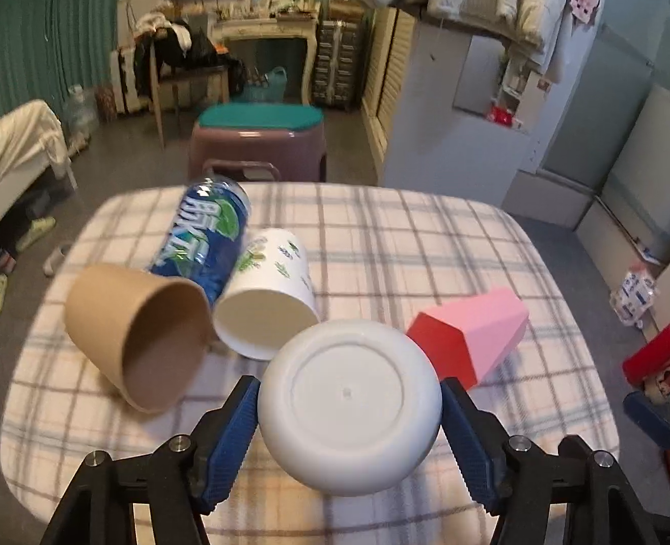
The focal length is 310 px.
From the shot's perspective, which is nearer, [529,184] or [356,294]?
[356,294]

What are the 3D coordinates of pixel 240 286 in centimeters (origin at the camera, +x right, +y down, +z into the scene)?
(-5.7, 0.8, 18.3)

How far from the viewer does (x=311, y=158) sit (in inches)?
27.80

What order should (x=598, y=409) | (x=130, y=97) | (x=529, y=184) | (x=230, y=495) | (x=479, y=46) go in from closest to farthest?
(x=230, y=495)
(x=598, y=409)
(x=479, y=46)
(x=529, y=184)
(x=130, y=97)

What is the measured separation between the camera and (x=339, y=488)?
8.1 centimetres

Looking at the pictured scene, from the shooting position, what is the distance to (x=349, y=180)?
1.436 meters

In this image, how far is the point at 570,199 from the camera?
130.8 centimetres

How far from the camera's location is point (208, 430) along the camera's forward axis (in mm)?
75

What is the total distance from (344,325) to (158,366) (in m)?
0.173

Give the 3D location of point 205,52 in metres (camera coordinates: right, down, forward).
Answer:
(-0.698, -1.189, 1.269)

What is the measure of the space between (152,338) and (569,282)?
152.1cm

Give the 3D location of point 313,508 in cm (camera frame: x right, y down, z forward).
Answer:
(-1.5, 14.4, 15.3)

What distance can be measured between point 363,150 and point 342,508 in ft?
5.777

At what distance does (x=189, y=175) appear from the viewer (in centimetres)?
71.8

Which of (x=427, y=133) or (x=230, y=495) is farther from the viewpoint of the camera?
(x=427, y=133)

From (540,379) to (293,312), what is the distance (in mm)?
225

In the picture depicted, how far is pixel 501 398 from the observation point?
21.4 cm

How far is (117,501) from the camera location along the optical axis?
0.159 ft

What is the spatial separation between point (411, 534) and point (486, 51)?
1525 millimetres

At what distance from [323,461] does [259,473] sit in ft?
0.387

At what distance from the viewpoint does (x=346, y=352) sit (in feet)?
0.352

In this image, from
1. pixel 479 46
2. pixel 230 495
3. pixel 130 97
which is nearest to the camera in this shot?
pixel 230 495

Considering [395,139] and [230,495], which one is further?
[395,139]
